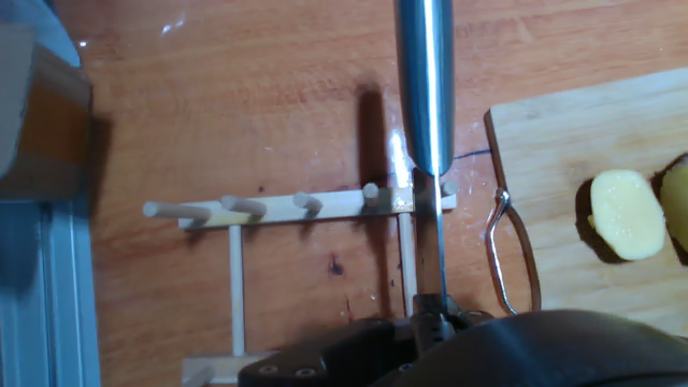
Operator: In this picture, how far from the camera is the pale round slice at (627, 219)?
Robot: about 34cm
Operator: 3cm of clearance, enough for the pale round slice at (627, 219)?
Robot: no
